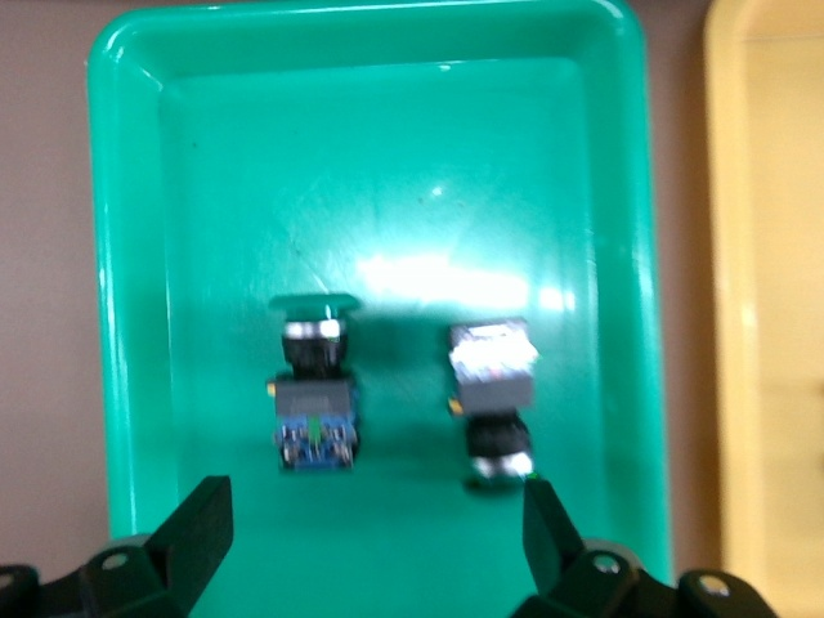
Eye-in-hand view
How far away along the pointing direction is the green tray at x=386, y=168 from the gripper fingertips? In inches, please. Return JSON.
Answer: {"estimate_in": 3.9}
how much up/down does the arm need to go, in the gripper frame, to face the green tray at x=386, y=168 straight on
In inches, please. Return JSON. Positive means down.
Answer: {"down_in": -4.7}
